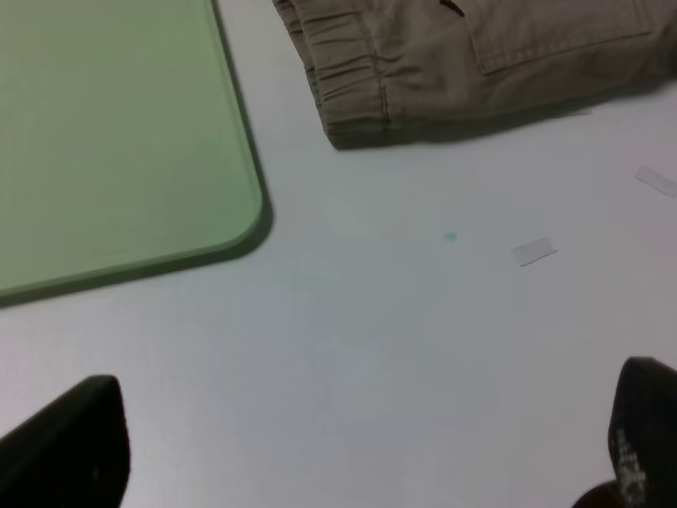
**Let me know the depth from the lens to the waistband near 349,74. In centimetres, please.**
41.3

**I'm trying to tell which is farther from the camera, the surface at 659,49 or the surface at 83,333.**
surface at 659,49

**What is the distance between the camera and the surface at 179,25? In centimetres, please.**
48.1

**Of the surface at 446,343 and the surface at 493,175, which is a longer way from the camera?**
surface at 493,175

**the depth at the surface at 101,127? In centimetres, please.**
43.0

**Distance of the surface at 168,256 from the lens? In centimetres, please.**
38.4

